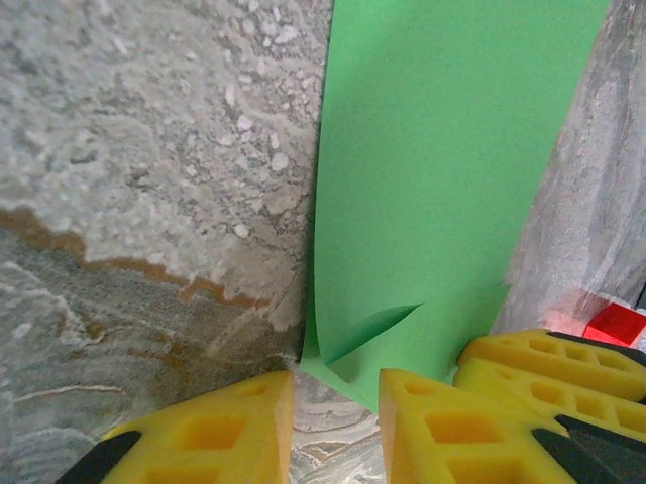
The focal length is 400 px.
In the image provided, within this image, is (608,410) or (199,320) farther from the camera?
(608,410)

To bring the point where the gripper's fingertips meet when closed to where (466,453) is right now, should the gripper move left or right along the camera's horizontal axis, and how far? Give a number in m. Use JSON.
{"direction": "right", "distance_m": 0.019}

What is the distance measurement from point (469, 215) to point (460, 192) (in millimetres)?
12

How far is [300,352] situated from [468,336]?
9.1 cm

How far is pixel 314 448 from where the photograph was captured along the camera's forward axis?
11.2 centimetres

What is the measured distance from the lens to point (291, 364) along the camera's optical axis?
91 mm

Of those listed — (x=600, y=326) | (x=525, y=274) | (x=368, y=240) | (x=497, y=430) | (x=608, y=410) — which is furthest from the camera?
(x=600, y=326)

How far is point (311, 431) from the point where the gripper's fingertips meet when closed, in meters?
0.02

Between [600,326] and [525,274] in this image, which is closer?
[525,274]

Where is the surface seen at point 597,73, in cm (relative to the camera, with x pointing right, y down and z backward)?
(9.9, -6.3, -14.4)

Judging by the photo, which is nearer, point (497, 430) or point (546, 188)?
point (497, 430)

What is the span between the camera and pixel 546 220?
0.17 meters

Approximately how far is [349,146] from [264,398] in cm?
5.1

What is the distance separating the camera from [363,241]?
9.1cm

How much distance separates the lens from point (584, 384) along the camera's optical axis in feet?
0.47

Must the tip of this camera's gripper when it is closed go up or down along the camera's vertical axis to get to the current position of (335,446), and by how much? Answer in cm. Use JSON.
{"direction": "down", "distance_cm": 2.7}

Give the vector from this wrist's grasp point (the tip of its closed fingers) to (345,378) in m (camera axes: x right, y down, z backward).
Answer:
(0.003, 0.002, -0.014)

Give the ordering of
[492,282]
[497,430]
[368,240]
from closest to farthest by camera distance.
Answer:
1. [497,430]
2. [368,240]
3. [492,282]

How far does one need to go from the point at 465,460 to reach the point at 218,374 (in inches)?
1.84

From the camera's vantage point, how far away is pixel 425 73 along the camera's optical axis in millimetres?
83

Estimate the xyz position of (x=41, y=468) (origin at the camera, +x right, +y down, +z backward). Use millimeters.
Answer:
(-44, 35, -61)

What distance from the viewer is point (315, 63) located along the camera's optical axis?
0.215 feet

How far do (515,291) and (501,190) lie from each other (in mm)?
69

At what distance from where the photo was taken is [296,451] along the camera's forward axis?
10.7cm

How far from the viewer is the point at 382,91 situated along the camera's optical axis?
77 millimetres

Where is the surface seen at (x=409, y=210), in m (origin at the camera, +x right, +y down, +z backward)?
(0.020, -0.008, -0.098)

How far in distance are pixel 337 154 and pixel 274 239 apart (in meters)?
0.02
